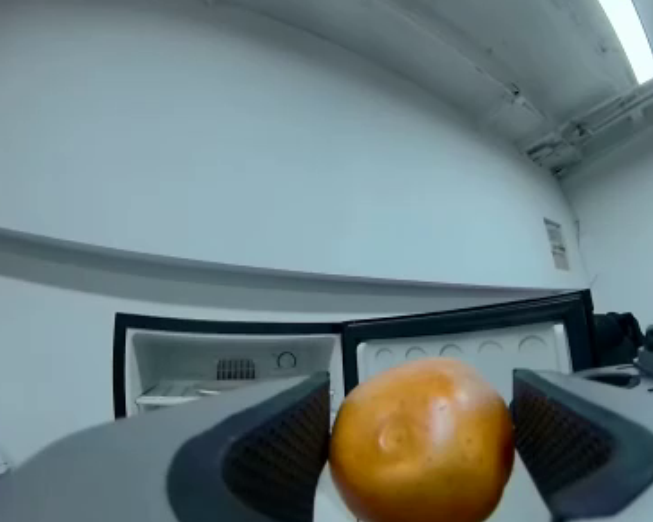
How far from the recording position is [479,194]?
1768mm

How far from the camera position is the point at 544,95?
1746 millimetres

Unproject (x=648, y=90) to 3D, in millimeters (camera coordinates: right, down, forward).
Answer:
(2981, -1705, 1086)

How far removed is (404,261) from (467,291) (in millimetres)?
562

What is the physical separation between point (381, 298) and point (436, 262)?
0.400 m

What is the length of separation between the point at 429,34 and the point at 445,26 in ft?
0.901

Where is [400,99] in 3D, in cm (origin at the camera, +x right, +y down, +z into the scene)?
(48.9, -120.6, 175.7)

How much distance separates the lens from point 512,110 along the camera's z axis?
185.1 centimetres

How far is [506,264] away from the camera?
5.475ft

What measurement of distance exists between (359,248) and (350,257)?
0.227 feet

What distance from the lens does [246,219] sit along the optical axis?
3.998 ft

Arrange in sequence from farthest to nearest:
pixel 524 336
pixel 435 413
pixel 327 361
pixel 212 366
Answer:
pixel 212 366 > pixel 327 361 > pixel 524 336 > pixel 435 413

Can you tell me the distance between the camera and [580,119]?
1.679 metres

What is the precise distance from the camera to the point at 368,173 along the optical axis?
4.853 ft

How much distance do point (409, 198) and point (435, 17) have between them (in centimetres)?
145.1

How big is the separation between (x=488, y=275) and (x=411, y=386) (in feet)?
5.948

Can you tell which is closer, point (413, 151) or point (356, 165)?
point (356, 165)

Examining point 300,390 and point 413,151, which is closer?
point 300,390

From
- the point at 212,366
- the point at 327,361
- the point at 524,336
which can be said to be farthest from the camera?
the point at 212,366

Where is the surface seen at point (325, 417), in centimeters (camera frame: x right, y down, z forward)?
(-0.3, 6.8, 11.4)

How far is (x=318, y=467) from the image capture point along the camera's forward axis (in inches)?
4.25

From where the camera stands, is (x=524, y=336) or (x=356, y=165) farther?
(x=356, y=165)

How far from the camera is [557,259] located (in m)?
1.936
